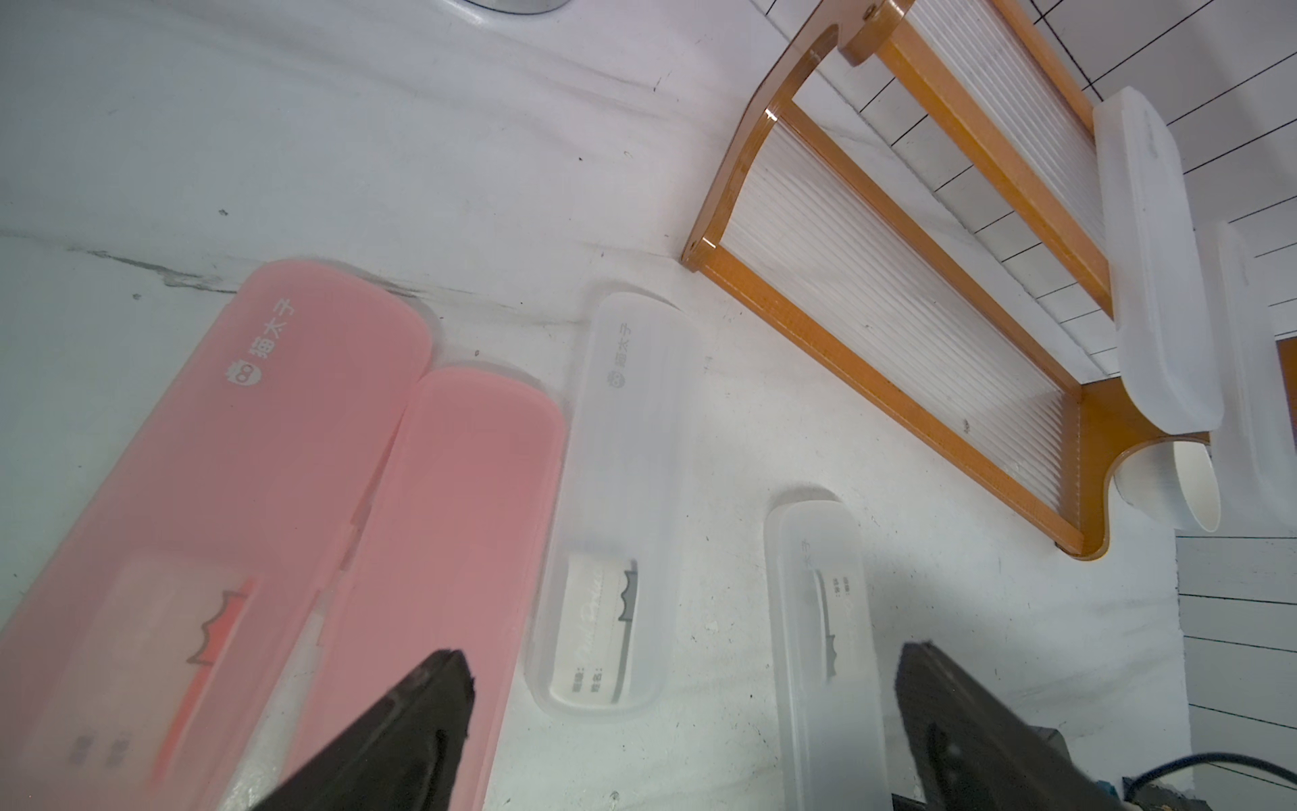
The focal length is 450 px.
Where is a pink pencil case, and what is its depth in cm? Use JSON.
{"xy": [439, 581], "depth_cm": 20.4}
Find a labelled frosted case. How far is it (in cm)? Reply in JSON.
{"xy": [605, 606], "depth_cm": 24.5}
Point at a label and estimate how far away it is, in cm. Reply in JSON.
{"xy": [592, 651], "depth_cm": 23.8}
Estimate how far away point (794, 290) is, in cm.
34.7
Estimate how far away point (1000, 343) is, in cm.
48.3
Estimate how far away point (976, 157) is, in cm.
22.3
